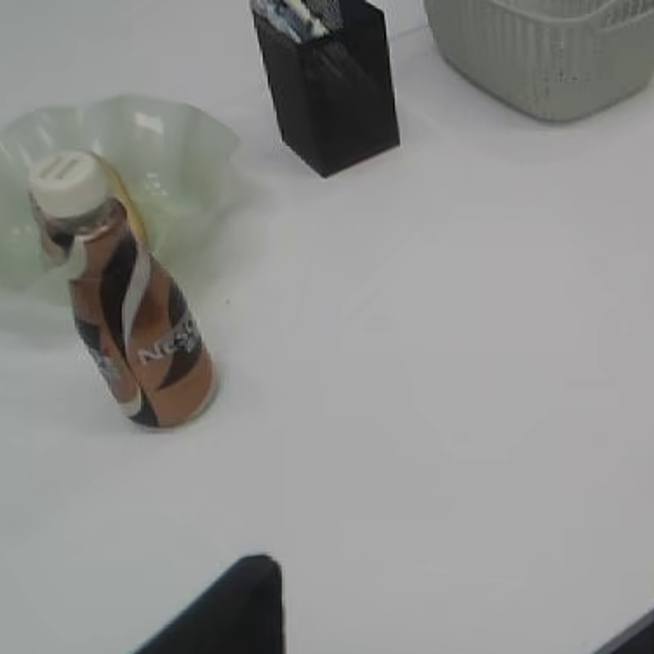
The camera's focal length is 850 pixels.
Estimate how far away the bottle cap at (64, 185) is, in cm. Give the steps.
Actual span ~ 3.2 cm
Opposite edges: (35, 201), (100, 168)
Apparent span = sqrt((100 - 35)**2 + (201 - 168)**2) = 73 px
Distance from the camera = focal length * actual span / apparent span = 850 * 3.2 / 73 = 37.3 cm
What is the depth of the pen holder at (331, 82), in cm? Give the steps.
Actual span ~ 9.7 cm
Opposite edges: (271, 97), (390, 70)
Apparent span = sqrt((390 - 271)**2 + (97 - 70)**2) = 122 px
Distance from the camera = focal length * actual span / apparent span = 850 * 9.7 / 122 = 67.6 cm
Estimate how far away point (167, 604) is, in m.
0.433
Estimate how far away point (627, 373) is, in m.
0.512
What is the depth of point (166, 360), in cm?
47.1
